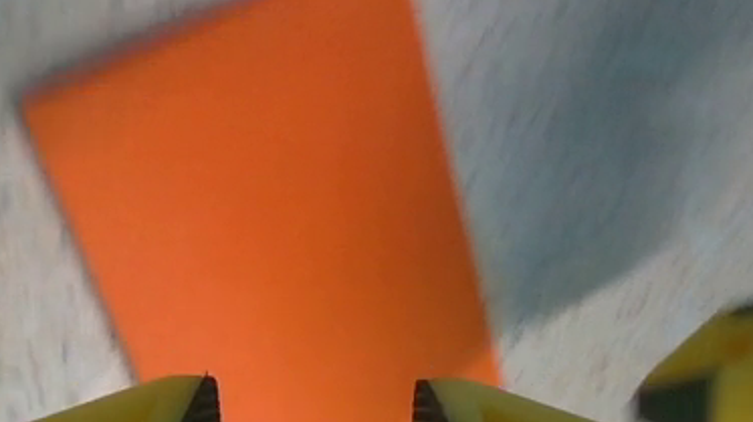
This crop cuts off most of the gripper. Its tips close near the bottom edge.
<question>The orange paper @ <265, 188>: how far in front of the fingers, along the direction the hand points, in cm? Tell me briefly.</question>
<answer>7.2 centimetres along the approach axis.</answer>
<question>does the tool need to go right to center on the orange paper @ <265, 188></question>
<answer>No.</answer>
